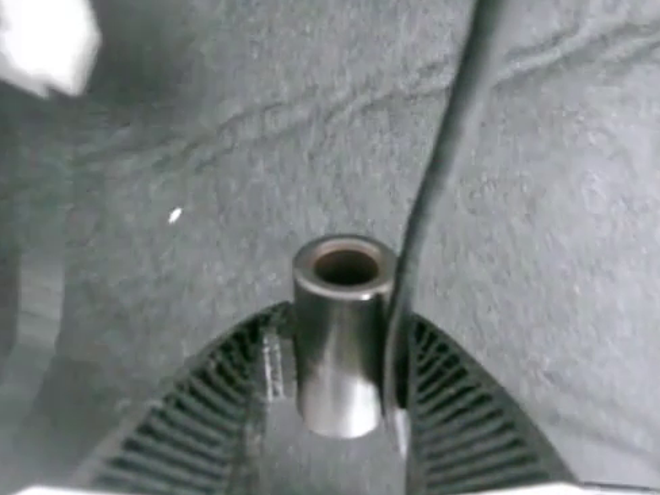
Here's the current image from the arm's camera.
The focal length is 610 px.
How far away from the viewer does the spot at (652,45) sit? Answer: approximately 16.6 centimetres
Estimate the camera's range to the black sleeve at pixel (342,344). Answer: approximately 11.0 centimetres
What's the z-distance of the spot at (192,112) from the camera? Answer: approximately 18.4 centimetres
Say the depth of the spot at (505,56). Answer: approximately 17.1 centimetres
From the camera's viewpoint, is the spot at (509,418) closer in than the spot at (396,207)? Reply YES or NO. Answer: YES
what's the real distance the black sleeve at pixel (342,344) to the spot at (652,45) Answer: approximately 12.8 centimetres
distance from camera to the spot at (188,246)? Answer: approximately 20.9 centimetres
